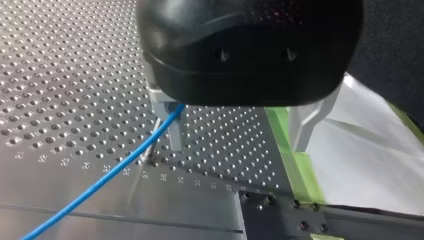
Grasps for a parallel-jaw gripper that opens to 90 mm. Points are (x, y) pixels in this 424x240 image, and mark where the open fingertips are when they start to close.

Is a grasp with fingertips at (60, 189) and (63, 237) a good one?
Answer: No

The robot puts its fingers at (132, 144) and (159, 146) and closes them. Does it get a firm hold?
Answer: Yes

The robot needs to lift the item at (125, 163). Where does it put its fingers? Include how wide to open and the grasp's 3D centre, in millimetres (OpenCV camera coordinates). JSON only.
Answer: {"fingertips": [[71, 134], [164, 164]], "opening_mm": 75, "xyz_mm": [-76, 16, 241]}

